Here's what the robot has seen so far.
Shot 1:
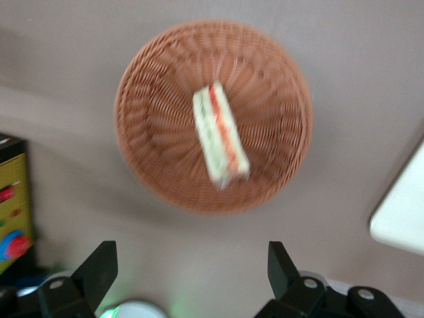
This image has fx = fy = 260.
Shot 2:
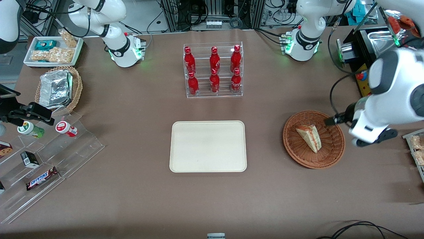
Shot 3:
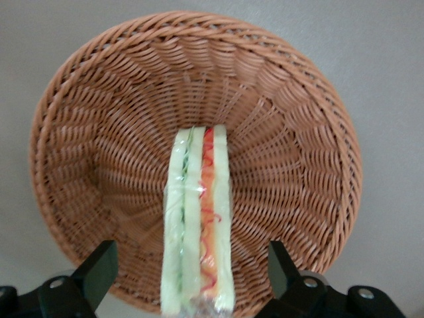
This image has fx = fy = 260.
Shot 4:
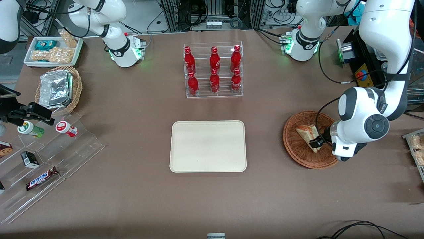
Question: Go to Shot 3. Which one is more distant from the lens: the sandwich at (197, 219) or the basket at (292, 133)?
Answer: The basket.

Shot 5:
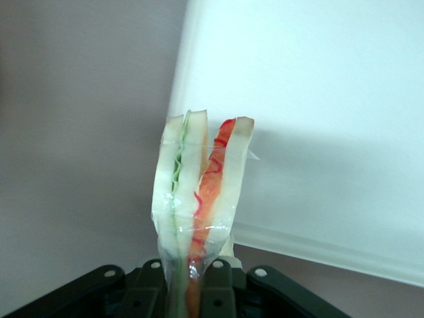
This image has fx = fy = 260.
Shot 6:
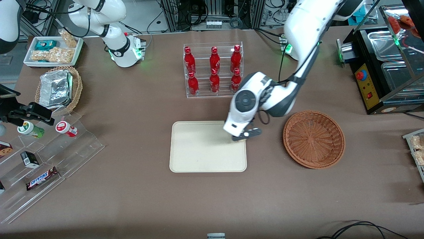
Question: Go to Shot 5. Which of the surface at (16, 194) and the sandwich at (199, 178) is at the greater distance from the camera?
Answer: The surface at (16, 194).

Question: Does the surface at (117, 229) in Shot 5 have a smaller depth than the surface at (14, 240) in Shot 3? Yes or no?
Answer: Yes.

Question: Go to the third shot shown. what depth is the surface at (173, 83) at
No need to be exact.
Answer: 24 centimeters.

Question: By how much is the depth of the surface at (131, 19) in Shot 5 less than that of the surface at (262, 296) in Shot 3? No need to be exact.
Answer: 4 centimeters.

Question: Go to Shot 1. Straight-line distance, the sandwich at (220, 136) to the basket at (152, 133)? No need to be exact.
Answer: 15 centimeters.

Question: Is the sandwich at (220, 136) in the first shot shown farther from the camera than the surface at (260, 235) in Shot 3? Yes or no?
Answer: Yes.

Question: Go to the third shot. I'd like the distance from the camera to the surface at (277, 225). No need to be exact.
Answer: 27 centimeters.

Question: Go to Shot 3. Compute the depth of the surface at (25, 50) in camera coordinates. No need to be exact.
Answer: 25 centimeters.

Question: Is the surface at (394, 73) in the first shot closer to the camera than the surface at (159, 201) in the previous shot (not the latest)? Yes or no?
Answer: No.

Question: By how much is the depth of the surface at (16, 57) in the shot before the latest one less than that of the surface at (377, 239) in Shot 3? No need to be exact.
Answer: 4 centimeters.

